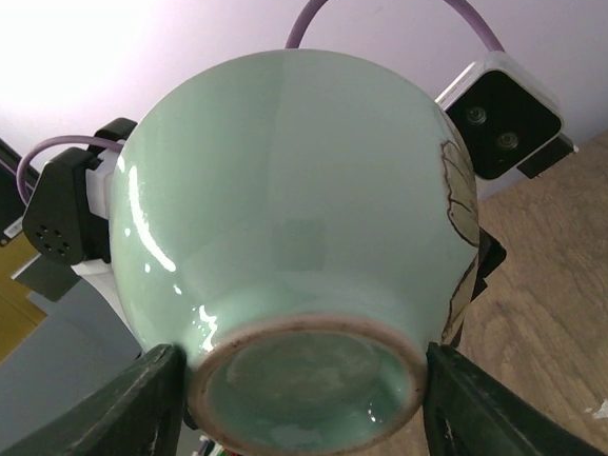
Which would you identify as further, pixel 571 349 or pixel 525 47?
pixel 525 47

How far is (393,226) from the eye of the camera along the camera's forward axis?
8.8cm

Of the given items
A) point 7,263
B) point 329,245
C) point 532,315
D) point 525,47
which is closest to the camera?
point 329,245

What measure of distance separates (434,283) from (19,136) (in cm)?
87.4

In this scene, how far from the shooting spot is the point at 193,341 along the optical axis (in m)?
0.08

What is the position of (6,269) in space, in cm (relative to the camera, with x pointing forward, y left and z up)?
(314.5, 231.9, -32.1)

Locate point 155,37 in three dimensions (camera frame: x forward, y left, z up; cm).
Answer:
(60.7, 22.4, 28.8)

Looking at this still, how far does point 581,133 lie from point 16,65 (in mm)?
896

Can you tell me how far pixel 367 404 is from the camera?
0.10 meters

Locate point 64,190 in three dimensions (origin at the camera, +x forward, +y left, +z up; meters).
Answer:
(0.328, 0.194, 0.031)

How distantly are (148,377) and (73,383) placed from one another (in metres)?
3.65

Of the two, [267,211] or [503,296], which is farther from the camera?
[503,296]

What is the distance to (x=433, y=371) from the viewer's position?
0.09 m

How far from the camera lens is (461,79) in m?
0.18

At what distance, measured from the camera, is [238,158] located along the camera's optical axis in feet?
0.29

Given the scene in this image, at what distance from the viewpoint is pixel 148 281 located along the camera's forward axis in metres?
0.09

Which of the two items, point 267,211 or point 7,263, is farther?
point 7,263

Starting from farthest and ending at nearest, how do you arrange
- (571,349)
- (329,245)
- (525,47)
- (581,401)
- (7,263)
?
1. (7,263)
2. (525,47)
3. (571,349)
4. (581,401)
5. (329,245)

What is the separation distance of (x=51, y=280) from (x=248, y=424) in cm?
114.8

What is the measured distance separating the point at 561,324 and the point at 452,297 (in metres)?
0.34

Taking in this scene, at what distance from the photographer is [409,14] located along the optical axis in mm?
549

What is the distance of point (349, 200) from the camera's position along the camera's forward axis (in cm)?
8.5

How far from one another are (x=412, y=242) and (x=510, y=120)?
0.393ft
